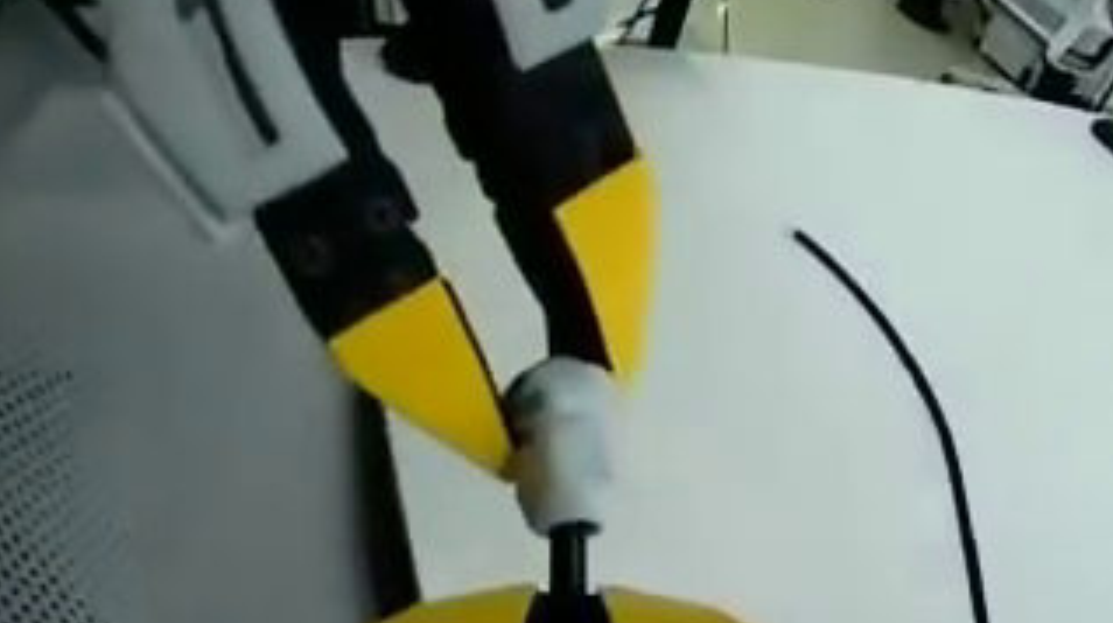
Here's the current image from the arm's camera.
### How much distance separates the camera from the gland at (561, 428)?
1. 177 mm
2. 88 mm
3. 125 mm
3.

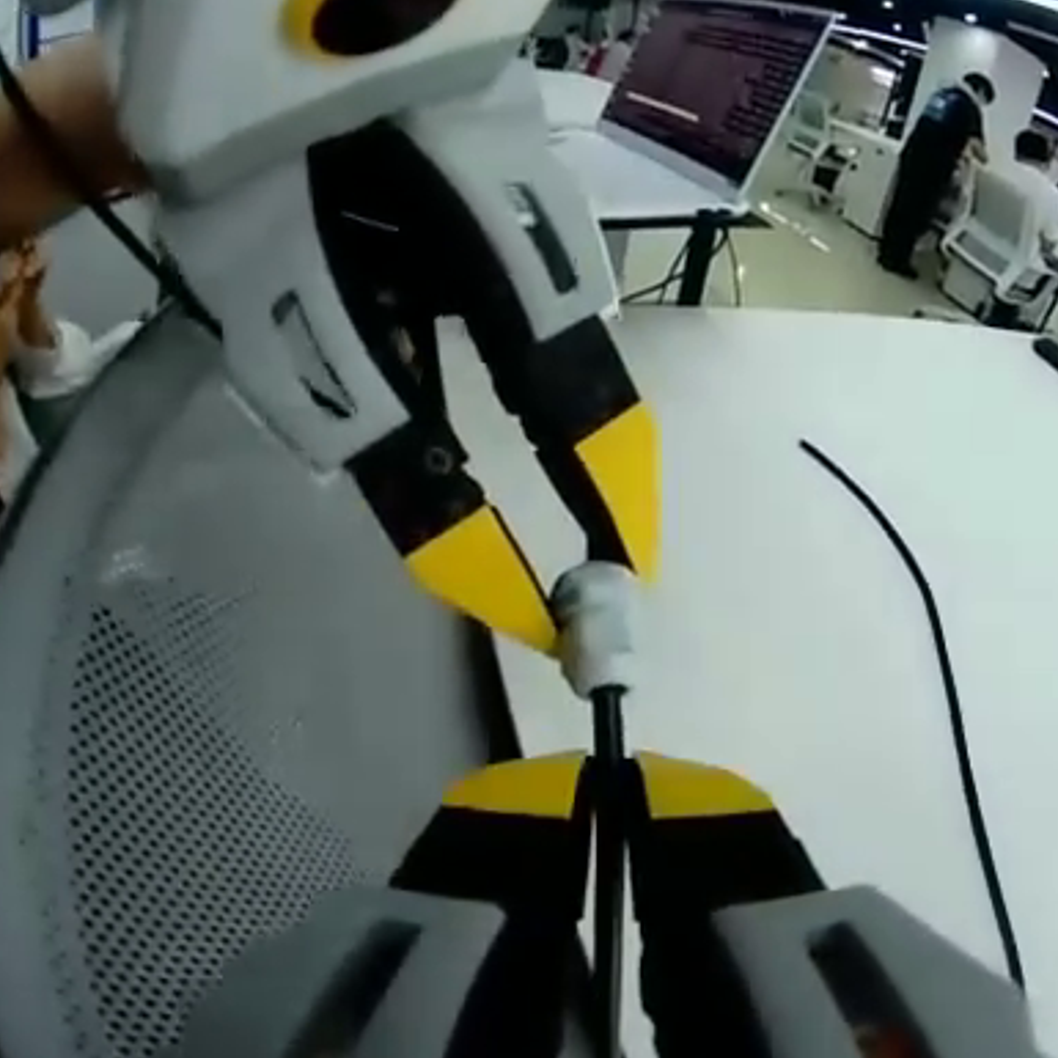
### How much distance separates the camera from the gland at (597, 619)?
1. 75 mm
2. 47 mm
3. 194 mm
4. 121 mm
4.

